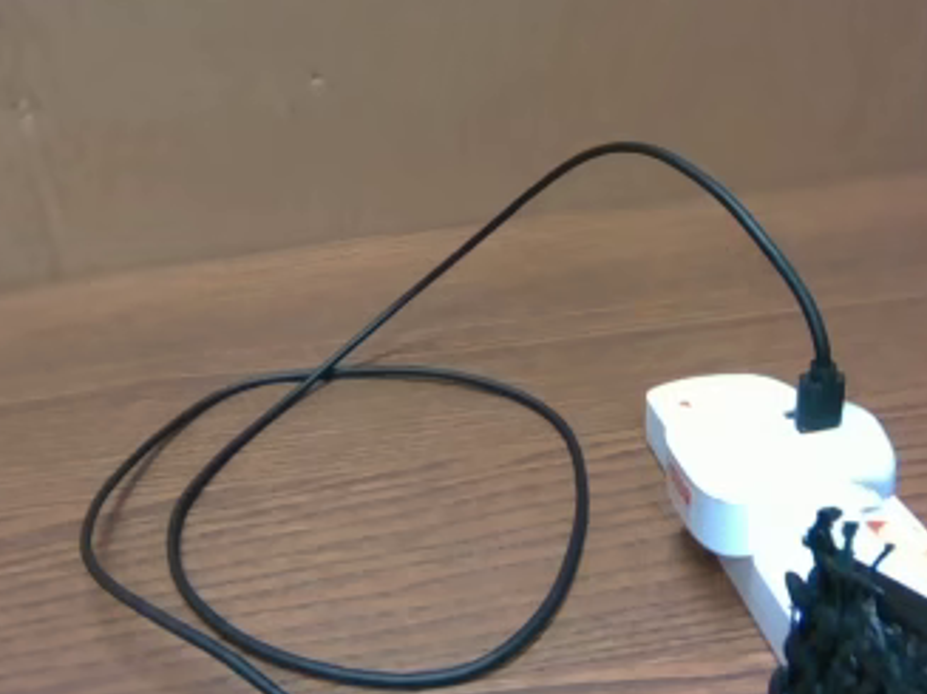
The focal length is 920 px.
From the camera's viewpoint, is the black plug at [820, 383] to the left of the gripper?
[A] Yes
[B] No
B
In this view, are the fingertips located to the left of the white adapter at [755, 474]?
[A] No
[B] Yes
B
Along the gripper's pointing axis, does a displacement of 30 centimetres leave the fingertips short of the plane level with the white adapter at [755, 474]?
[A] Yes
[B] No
B
